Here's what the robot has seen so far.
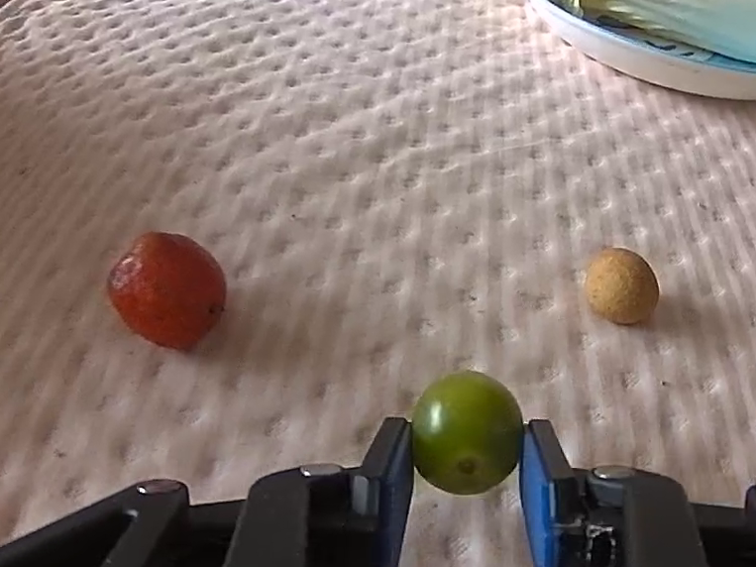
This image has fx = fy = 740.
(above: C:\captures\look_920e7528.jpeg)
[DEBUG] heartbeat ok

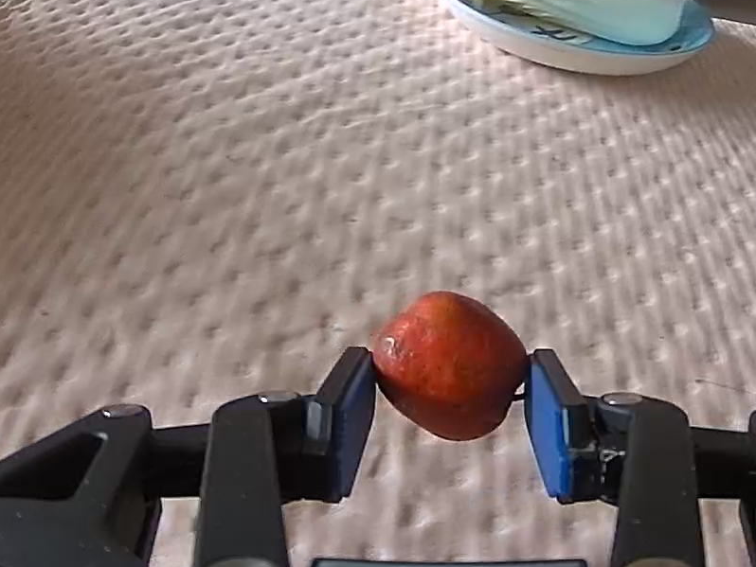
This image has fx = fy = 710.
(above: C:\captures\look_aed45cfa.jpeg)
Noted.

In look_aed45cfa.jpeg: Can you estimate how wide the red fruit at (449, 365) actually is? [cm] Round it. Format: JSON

{"result_cm": 3}

